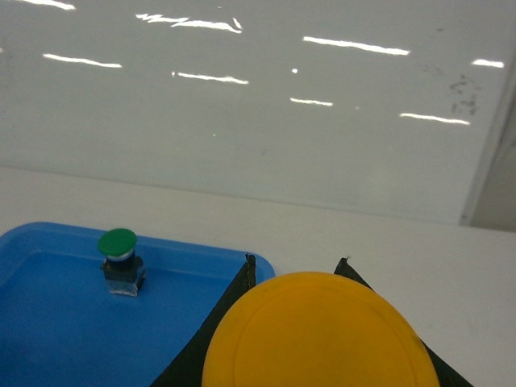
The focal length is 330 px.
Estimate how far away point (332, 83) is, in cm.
49.5
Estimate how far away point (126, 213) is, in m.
0.482
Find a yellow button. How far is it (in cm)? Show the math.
Pixel: (318, 335)
Opposite edges: (217, 329), (413, 329)
Span in the image = 413 - 217 = 196 px
True span ≈ 4.1 cm
Depth = focal length * true span / span in the image = 330 * 4.1 / 196 = 6.9 cm
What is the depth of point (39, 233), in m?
0.394
